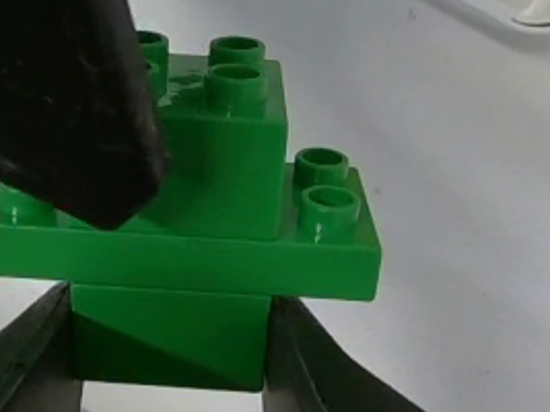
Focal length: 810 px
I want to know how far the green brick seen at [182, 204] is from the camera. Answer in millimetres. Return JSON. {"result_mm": 119}
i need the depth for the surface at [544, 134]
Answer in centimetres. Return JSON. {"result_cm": 28.5}
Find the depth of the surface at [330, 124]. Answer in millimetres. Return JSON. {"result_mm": 292}
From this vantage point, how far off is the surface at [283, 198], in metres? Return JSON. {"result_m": 0.133}
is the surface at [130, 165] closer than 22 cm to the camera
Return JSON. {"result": true}
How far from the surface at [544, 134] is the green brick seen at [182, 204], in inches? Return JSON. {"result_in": 7.8}
